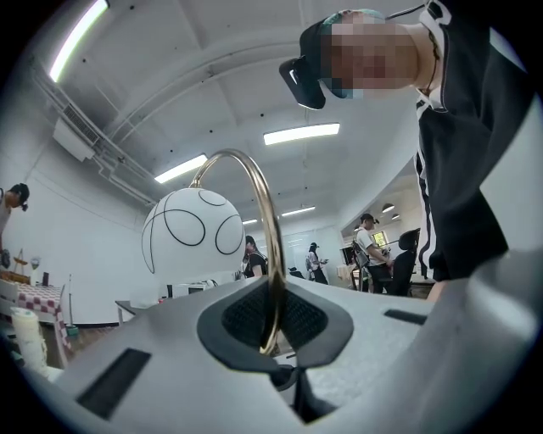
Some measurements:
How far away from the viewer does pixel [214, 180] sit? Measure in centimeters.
346.9 centimeters
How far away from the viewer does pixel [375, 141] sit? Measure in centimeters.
232.0 centimeters
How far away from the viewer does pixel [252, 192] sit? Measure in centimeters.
441.6 centimeters
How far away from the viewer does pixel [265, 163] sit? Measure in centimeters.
325.0 centimeters
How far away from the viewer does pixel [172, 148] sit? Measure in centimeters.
219.5 centimeters
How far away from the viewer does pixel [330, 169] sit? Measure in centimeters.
384.4 centimeters
